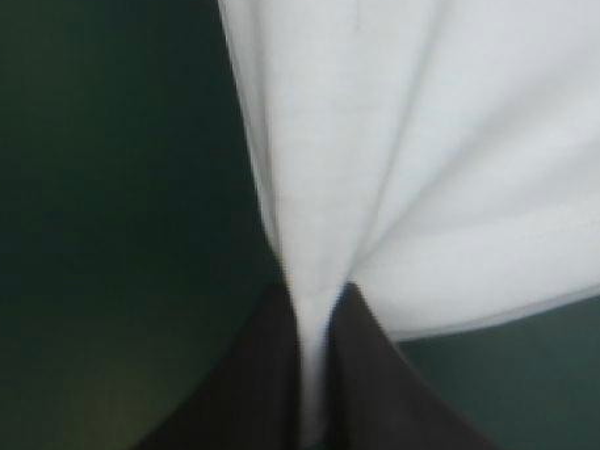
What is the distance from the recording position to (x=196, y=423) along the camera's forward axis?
0.08m

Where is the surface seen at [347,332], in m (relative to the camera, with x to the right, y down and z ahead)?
(0.007, 0.016, 0.098)

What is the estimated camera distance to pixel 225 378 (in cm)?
8.8

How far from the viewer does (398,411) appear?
3.09 inches

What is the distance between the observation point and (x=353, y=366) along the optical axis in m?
0.09

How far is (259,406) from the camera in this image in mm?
80

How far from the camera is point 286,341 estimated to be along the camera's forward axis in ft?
0.32

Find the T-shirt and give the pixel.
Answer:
(487, 97)

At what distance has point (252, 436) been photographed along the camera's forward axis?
2.90 inches

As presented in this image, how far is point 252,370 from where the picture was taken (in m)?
0.09
